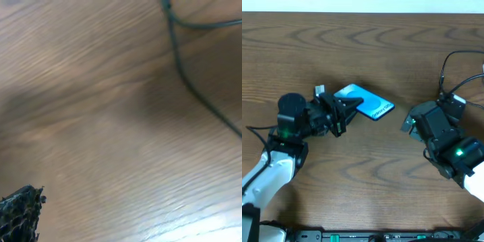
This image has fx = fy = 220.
the spot at (87,92) camera distance:
11.2 inches
viewer distance to the spot at (238,159):
8.4 inches
camera depth of the spot at (94,17):
11.9 inches
